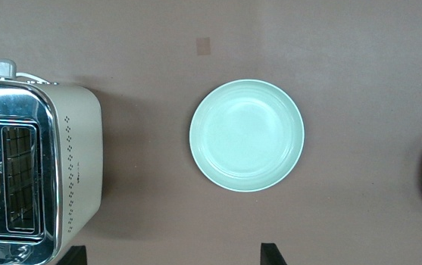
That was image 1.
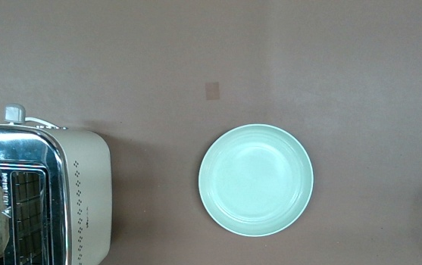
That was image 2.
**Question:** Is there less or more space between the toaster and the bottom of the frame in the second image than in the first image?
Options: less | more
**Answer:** less

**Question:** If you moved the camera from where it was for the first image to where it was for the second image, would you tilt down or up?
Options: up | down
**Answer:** up

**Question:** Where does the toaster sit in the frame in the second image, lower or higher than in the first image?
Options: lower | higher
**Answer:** lower

